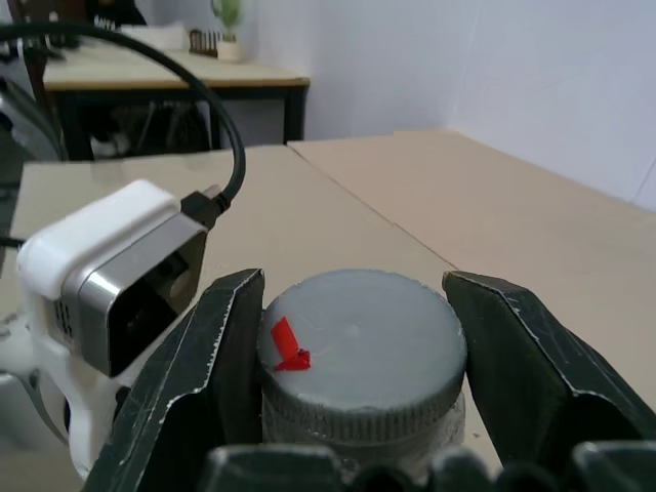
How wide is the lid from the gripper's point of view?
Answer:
41 mm
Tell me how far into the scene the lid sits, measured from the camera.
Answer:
81 mm
